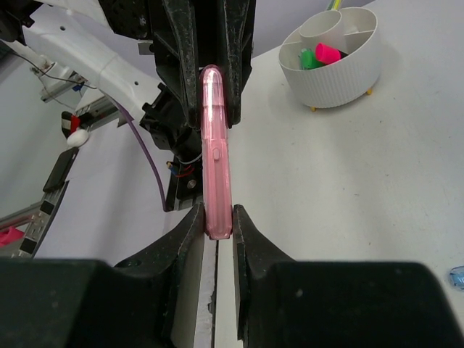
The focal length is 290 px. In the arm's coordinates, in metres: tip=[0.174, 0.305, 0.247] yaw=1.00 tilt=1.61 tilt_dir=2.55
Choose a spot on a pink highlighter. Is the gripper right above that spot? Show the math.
Pink highlighter: at (216, 170)
Spot straight below the gripper: (220, 209)
Gap right in the image ≈ 0.010 m
Gap up in the image ≈ 0.004 m
Image right, in the arm's axes = (cos(yaw), sin(yaw)) = (cos(1.00), sin(1.00)) = (0.540, 0.841)
Image up, in the arm's axes = (-sin(yaw), cos(yaw)) = (-0.841, 0.540)
Move = gap right × image right + gap up × image up = 0.010 × (0.540, 0.841) + 0.004 × (-0.841, 0.540) = (0.002, 0.011) m
Target = tip + move = (0.174, 0.305) + (0.002, 0.011) = (0.176, 0.316) m
Length of the move = √(0.002² + 0.011²) = 0.011 m
Lined up (within 0.02 m)? 0.011 < 0.02, so yes
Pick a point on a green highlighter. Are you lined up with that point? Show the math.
Green highlighter: at (308, 59)
Spot straight below the gripper: (220, 209)
Gap right in the image ≈ 0.072 m
Gap up in the image ≈ 0.299 m
Image right, in the arm's axes = (cos(yaw), sin(yaw)) = (cos(1.00), sin(1.00)) = (0.540, 0.841)
Image up, in the arm's axes = (-sin(yaw), cos(yaw)) = (-0.841, 0.540)
Move = gap right × image right + gap up × image up = 0.072 × (0.540, 0.841) + 0.299 × (-0.841, 0.540) = (-0.213, 0.222) m
Target = tip + move = (0.174, 0.305) + (-0.213, 0.222) = (-0.039, 0.527) m
Length of the move = √((-0.213)² + 0.222²) = 0.308 m
Lined up (within 0.02 m)? 0.308 ≥ 0.02, so no
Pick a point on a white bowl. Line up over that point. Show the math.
White bowl: at (329, 86)
Spot straight below the gripper: (220, 209)
Gap right in the image ≈ 0.088 m
Gap up in the image ≈ 0.288 m
Image right, in the arm's axes = (cos(yaw), sin(yaw)) = (cos(1.00), sin(1.00)) = (0.540, 0.841)
Image up, in the arm's axes = (-sin(yaw), cos(yaw)) = (-0.841, 0.540)
Move = gap right × image right + gap up × image up = 0.088 × (0.540, 0.841) + 0.288 × (-0.841, 0.540) = (-0.195, 0.230) m
Target = tip + move = (0.174, 0.305) + (-0.195, 0.230) = (-0.021, 0.535) m
Length of the move = √((-0.195)² + 0.230²) = 0.302 m
Lined up before the move (within 0.02 m)? 0.302 ≥ 0.02, so no
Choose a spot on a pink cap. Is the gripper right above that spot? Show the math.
Pink cap: at (328, 54)
Spot straight below the gripper: (220, 209)
Gap right in the image ≈ 0.097 m
Gap up in the image ≈ 0.289 m
Image right, in the arm's axes = (cos(yaw), sin(yaw)) = (cos(1.00), sin(1.00)) = (0.540, 0.841)
Image up, in the arm's axes = (-sin(yaw), cos(yaw)) = (-0.841, 0.540)
Move = gap right × image right + gap up × image up = 0.097 × (0.540, 0.841) + 0.289 × (-0.841, 0.540) = (-0.191, 0.238) m
Target = tip + move = (0.174, 0.305) + (-0.191, 0.238) = (-0.017, 0.543) m
Length of the move = √((-0.191)² + 0.238²) = 0.305 m
Lined up (within 0.02 m)? 0.305 ≥ 0.02, so no
